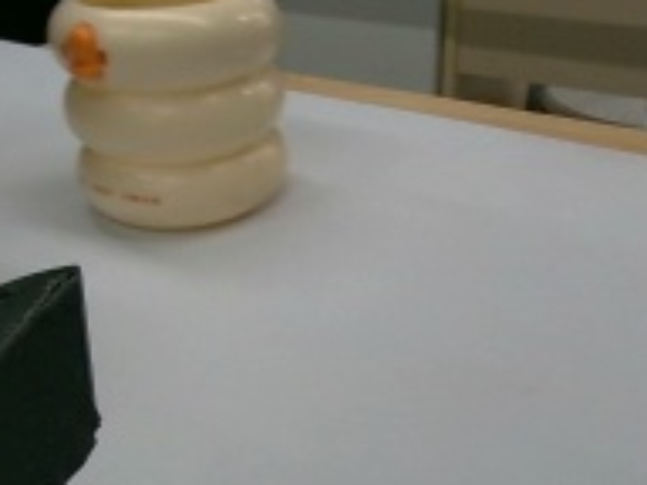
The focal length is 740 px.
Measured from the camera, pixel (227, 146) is 32.5 cm away.
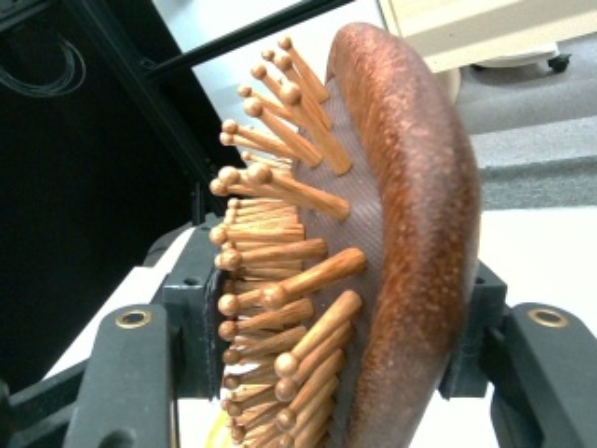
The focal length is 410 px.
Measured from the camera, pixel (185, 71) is 127.1 cm away.
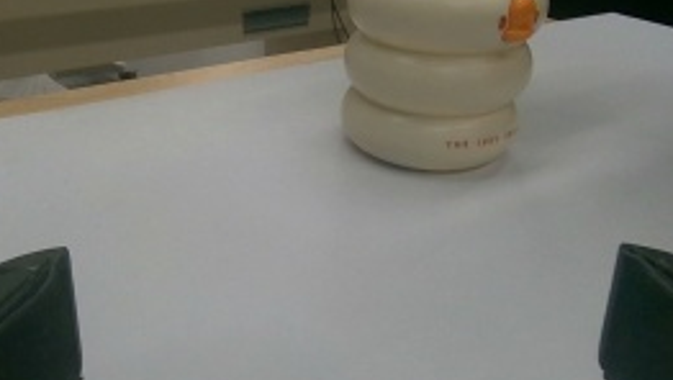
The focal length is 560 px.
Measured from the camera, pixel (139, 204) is 27.5 cm away.
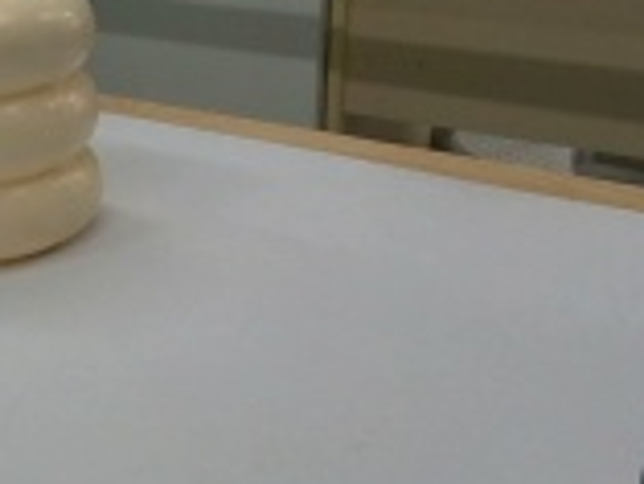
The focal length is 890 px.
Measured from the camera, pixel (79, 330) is 29.4 cm away.
